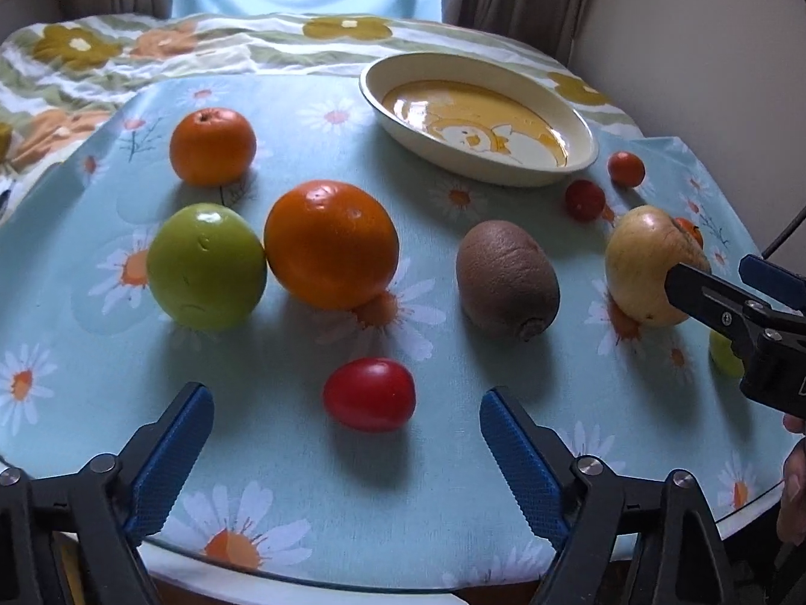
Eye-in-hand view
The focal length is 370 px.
**Question:** Suppose someone mistakenly exchanged the positions of the red tomato seen at x=369, y=396 and the green apple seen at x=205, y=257. Would the green apple end up on the left or right of the red tomato seen at x=369, y=396 from this camera's view?
Options: left | right
**Answer:** right

**Question:** Would the green apple be cut away before the middle if you cropped the photo bit by bit from its left side?
Options: no | yes
**Answer:** yes

